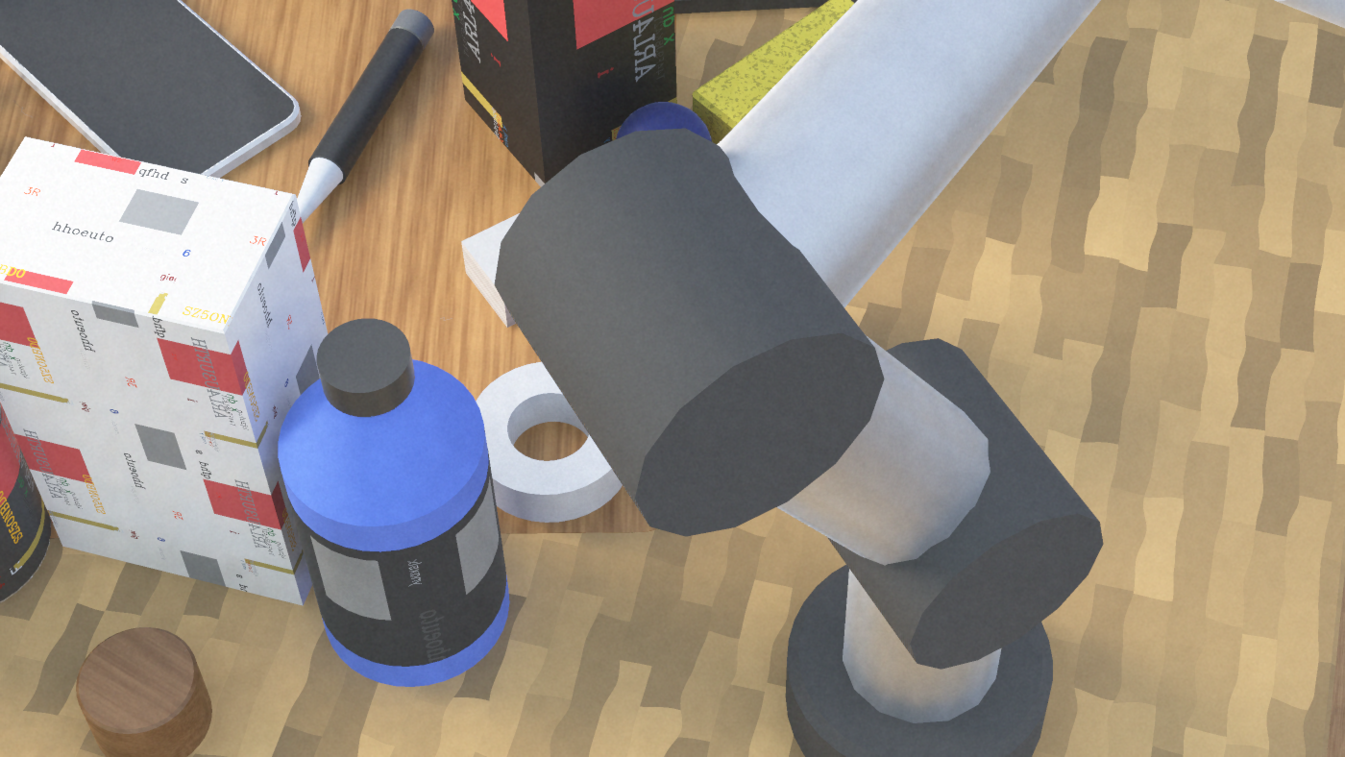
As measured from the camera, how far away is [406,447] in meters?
0.751

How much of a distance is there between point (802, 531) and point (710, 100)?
20.0 centimetres

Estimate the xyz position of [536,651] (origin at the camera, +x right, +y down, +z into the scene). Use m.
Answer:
(-0.050, 0.100, 0.850)

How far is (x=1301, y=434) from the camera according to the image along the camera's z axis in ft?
2.954

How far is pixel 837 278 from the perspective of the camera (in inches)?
23.44

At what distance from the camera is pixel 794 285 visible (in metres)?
0.559

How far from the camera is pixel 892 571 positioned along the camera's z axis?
69.8 centimetres

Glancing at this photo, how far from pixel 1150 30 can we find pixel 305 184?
1.244 ft

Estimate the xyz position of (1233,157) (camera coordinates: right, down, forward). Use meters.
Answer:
(0.239, -0.094, 0.987)

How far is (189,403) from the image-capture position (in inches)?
30.32

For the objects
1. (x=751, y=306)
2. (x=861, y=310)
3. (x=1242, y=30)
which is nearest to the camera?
(x=751, y=306)

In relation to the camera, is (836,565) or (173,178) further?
(836,565)

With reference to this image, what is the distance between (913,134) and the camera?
2.043 ft

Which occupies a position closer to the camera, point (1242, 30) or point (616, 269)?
point (616, 269)

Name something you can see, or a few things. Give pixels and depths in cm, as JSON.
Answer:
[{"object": "bottle", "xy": [395, 509], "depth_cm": 75.5}, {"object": "marker", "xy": [364, 108], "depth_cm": 99.2}]

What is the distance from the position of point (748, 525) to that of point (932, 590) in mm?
200

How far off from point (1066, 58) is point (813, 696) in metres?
0.361

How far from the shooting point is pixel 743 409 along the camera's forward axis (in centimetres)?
55.4
